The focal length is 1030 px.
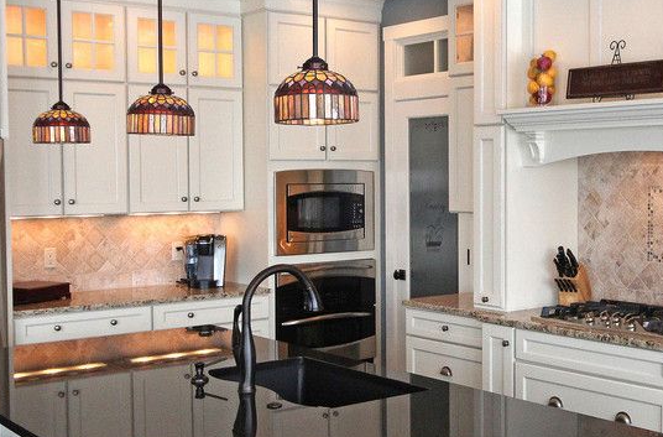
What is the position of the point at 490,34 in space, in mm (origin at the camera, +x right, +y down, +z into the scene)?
(747, -863, 4874)

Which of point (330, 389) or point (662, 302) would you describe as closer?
point (330, 389)

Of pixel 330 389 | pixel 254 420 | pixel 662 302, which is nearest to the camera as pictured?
pixel 254 420

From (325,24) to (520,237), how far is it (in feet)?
6.29

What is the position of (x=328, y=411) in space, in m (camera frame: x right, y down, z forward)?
(-0.01, 0.53, 2.78)

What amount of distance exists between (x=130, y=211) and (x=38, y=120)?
6.75 feet

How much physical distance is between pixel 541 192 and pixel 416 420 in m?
2.49

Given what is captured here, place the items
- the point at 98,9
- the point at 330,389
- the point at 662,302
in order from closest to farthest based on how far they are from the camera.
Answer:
the point at 330,389 → the point at 662,302 → the point at 98,9

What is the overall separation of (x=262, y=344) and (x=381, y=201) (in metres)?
2.53

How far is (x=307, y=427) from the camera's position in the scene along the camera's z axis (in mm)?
2611

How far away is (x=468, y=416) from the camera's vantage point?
8.82 feet

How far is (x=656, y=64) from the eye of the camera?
4.19 meters

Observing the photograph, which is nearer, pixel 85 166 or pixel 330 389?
pixel 330 389

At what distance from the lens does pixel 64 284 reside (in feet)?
17.7

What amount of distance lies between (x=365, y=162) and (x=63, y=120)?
2905 mm

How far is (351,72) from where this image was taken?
20.1ft

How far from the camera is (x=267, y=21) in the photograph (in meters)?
5.84

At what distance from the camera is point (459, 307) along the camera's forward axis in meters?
5.01

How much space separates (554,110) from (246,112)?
218cm

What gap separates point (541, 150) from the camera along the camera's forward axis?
15.5 feet

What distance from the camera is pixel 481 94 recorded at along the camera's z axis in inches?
194

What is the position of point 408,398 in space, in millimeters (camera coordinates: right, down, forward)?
(222, 515, 2924)

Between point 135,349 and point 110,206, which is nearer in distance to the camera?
point 135,349
